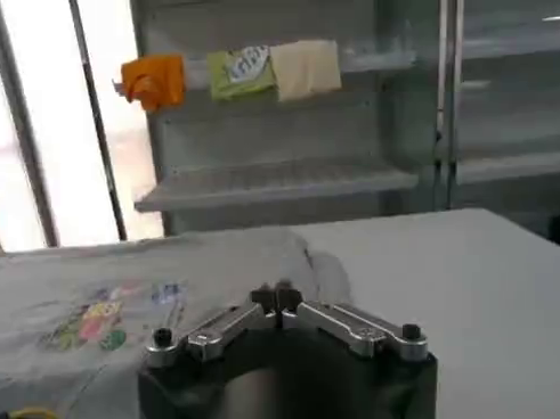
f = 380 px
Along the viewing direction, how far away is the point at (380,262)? 494 millimetres
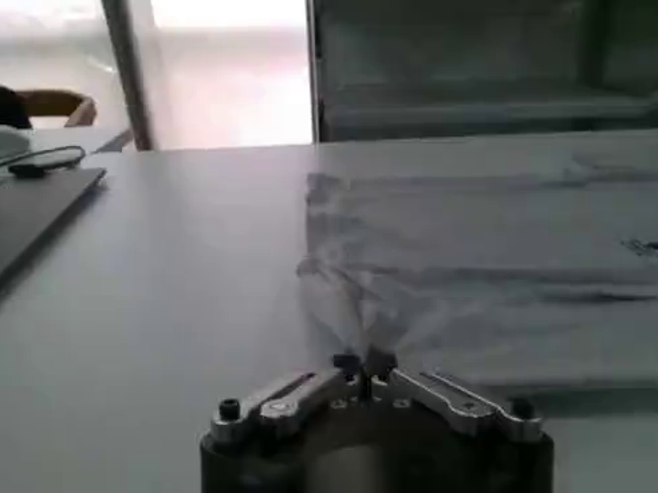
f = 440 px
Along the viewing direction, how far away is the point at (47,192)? 465 millimetres
